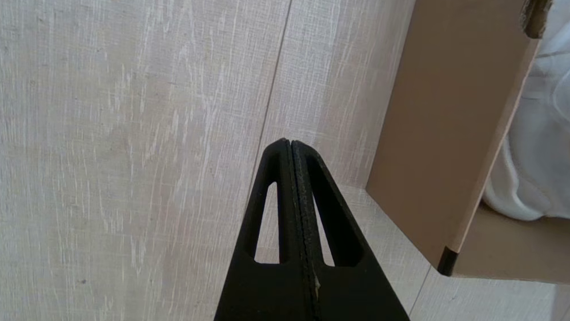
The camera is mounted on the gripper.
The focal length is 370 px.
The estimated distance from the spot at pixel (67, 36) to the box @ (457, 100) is 26.7 cm.
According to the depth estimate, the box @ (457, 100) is 24.0 cm from the camera.
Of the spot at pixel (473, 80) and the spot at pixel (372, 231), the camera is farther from the spot at pixel (372, 231).
